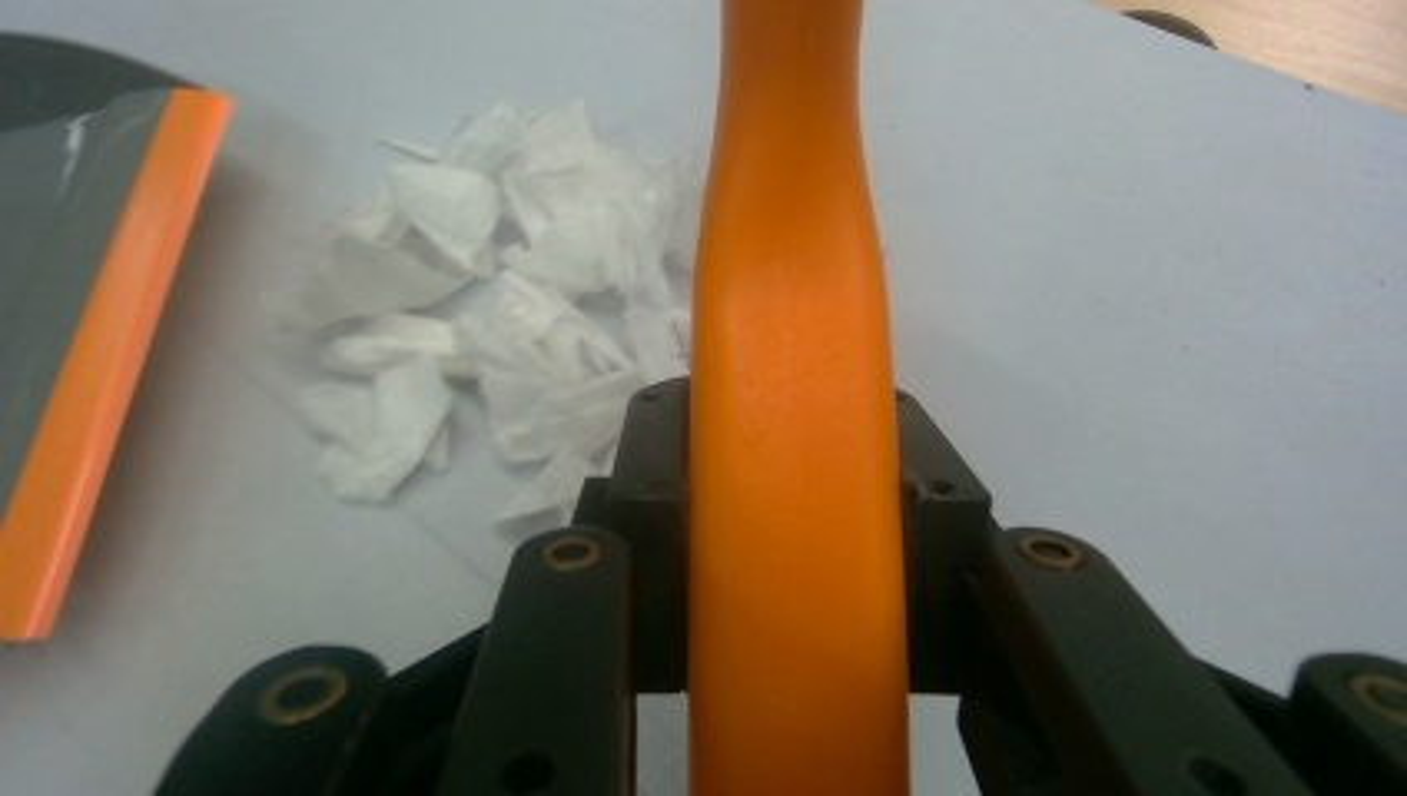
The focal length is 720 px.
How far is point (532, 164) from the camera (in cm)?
21.6
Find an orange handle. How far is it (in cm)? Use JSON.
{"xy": [798, 658], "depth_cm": 7.2}
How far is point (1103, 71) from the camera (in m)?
0.259
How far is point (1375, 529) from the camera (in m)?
0.186
